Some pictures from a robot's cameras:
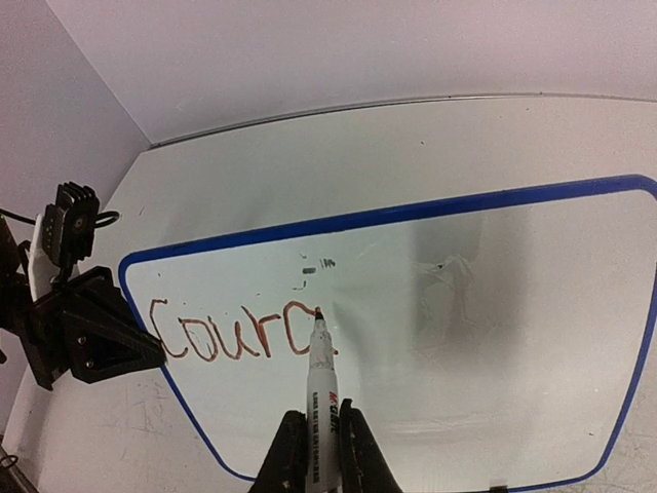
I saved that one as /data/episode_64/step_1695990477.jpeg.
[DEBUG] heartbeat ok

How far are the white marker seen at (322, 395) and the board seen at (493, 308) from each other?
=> 8.9cm.
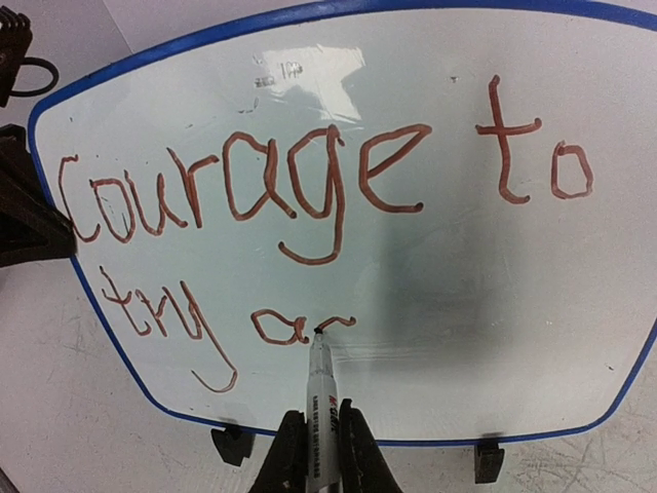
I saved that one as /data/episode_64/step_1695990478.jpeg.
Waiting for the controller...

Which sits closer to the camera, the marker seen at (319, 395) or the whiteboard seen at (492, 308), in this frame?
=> The marker.
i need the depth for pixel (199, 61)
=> 10.0cm.
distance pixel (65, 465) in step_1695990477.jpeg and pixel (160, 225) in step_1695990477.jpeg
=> 41.1cm.
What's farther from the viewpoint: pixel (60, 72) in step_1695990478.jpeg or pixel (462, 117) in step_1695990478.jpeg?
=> Pixel (60, 72) in step_1695990478.jpeg.
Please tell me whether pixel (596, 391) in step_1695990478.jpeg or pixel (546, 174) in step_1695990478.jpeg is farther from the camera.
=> Pixel (596, 391) in step_1695990478.jpeg.
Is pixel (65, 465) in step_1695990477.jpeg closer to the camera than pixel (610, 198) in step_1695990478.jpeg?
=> No.
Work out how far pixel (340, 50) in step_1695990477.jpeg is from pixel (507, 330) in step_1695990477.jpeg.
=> 51.2cm.
